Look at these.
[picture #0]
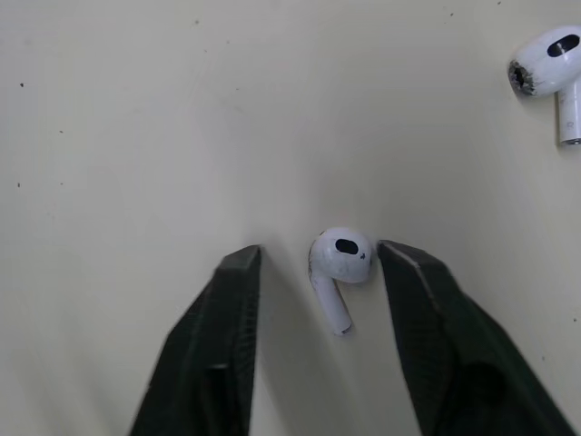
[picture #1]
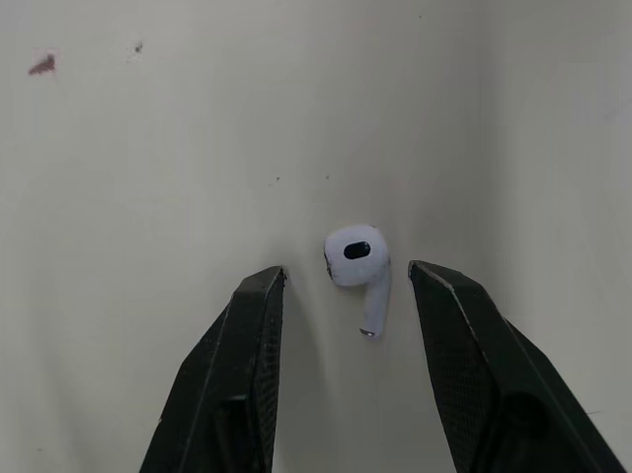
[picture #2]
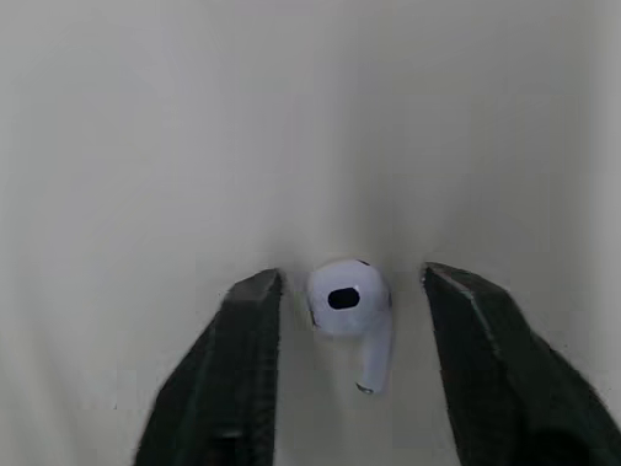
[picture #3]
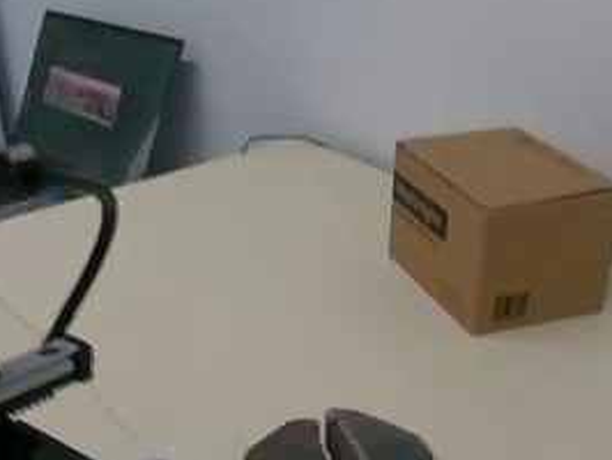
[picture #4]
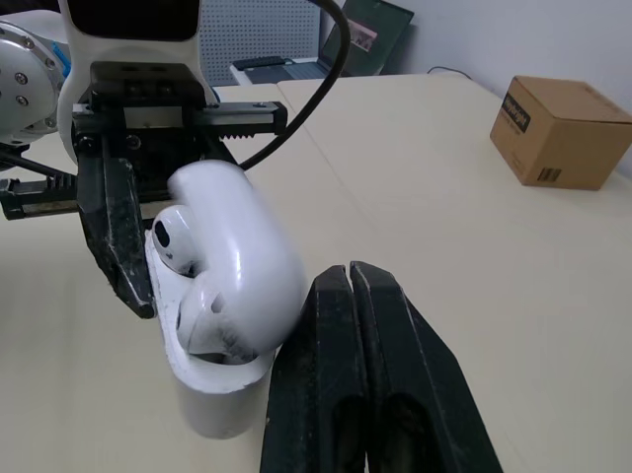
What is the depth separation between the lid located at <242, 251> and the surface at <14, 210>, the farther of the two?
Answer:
roughly 5.9 cm
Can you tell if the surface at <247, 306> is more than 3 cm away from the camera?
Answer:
yes
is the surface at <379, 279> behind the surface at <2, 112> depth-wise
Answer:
no
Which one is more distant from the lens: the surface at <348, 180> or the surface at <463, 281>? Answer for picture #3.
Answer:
the surface at <348, 180>
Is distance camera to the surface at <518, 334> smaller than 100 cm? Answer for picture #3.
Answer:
yes
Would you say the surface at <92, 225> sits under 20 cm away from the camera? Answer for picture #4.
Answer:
yes
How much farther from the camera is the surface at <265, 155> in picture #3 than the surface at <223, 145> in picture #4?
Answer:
74.4 cm
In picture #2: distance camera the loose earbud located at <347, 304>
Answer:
roughly 10.0 cm
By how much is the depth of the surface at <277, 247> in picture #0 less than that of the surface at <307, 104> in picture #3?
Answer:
82.9 cm
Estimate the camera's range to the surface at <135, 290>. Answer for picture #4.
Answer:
roughly 8.1 cm
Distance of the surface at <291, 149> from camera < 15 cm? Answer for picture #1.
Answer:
yes
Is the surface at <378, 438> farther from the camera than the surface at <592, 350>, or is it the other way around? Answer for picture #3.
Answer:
the surface at <592, 350>
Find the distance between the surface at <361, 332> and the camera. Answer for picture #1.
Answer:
roughly 10.4 cm
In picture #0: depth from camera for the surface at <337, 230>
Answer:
roughly 10.0 cm
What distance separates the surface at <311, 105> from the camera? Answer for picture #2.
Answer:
roughly 9.4 cm
